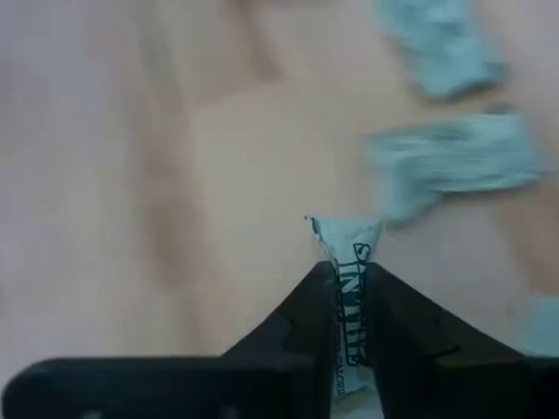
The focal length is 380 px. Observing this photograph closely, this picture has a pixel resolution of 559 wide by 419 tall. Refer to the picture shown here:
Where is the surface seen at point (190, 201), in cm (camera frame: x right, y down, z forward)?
(-3.1, -0.3, 13.8)

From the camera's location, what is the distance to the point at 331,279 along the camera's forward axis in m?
0.091

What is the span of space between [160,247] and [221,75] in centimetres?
7.2

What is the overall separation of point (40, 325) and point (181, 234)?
5.5 cm

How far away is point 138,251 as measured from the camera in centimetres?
13.5

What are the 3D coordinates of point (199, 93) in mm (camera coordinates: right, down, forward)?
(-31, -46, 153)

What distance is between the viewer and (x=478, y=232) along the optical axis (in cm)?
11.5

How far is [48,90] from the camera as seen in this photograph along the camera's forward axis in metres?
0.168

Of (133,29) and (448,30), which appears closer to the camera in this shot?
(448,30)

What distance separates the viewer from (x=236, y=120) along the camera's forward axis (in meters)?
0.146

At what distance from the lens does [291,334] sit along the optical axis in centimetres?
6.4

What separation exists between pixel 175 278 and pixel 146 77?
0.086m

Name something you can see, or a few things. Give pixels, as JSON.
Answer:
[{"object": "sachet", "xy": [348, 251]}]

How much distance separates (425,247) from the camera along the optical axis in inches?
4.59

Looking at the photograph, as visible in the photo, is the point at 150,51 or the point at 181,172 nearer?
the point at 181,172

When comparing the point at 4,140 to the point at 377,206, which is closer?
the point at 377,206

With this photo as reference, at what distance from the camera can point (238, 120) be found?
0.477ft

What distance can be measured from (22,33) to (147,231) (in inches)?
4.76
